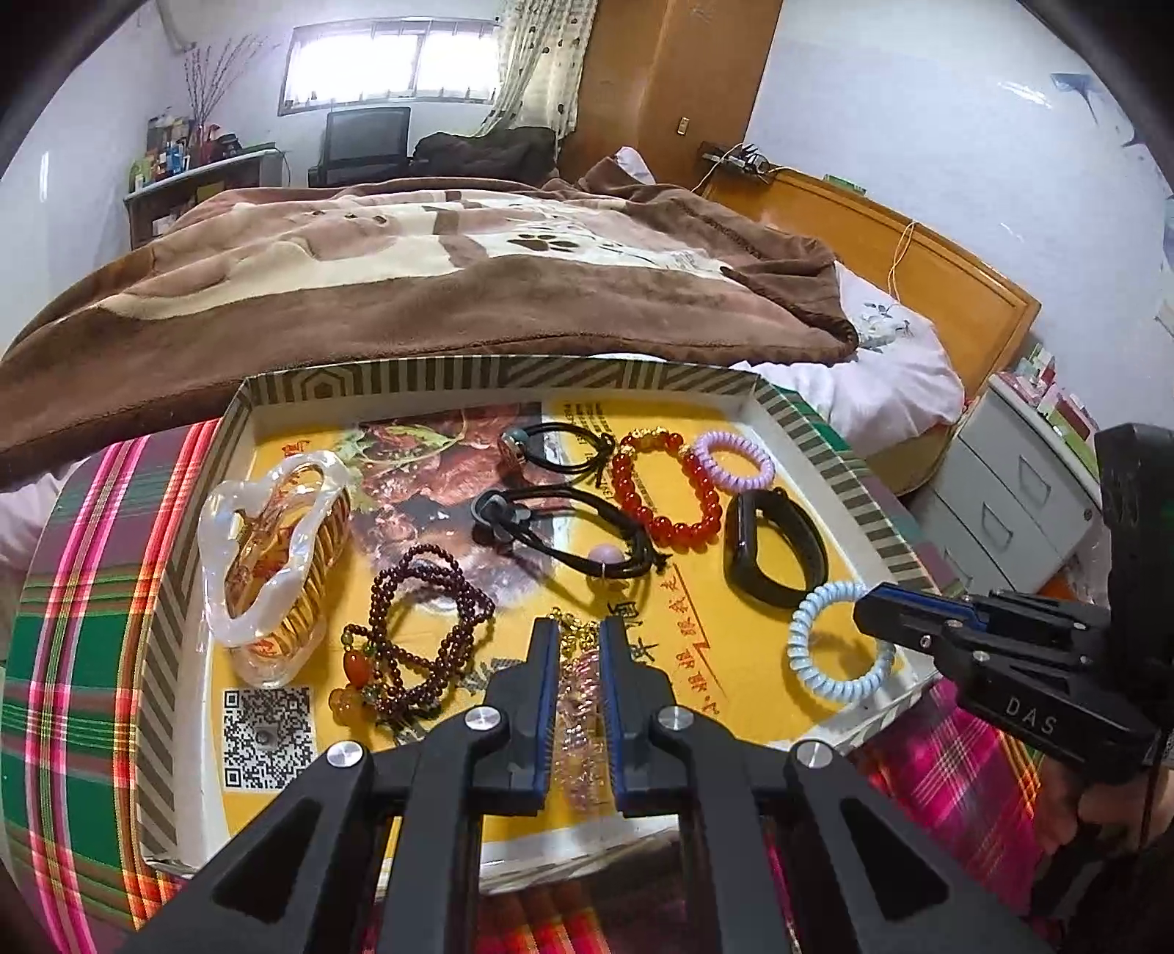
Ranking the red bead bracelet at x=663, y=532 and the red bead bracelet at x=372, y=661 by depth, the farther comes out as the red bead bracelet at x=663, y=532.
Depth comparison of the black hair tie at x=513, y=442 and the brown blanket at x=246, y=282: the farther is the brown blanket.
